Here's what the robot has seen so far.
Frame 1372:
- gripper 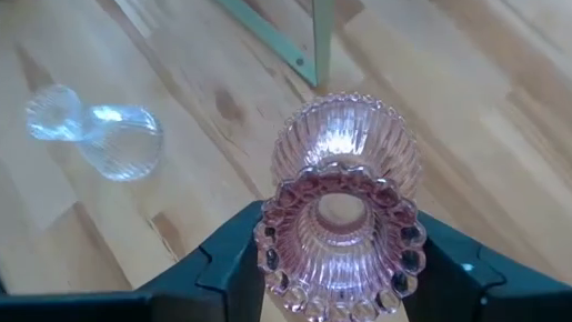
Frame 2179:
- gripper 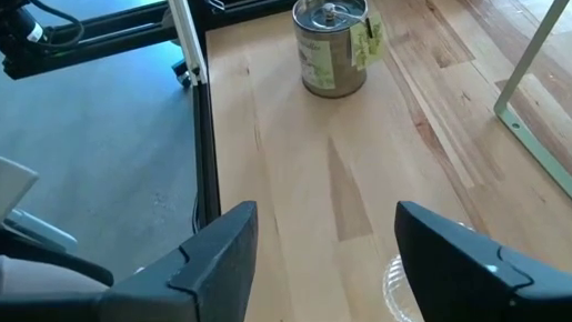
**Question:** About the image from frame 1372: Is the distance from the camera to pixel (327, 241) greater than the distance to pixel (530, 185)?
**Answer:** no

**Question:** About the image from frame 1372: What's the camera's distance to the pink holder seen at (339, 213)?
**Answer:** roughly 8.9 centimeters

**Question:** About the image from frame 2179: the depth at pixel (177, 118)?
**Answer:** roughly 159.4 centimeters

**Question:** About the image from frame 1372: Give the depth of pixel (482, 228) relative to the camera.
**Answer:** roughly 27.2 centimeters

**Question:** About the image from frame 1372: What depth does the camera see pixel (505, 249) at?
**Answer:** roughly 26.7 centimeters

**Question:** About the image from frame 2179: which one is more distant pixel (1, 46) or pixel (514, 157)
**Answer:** pixel (1, 46)

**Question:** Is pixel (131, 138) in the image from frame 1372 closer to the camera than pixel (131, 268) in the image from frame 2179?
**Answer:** yes

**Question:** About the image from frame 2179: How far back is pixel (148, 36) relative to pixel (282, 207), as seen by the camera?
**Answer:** roughly 17.0 centimeters

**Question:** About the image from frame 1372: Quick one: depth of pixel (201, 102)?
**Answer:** roughly 32.6 centimeters

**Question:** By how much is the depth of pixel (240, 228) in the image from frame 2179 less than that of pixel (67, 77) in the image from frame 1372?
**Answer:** 26.7 centimeters

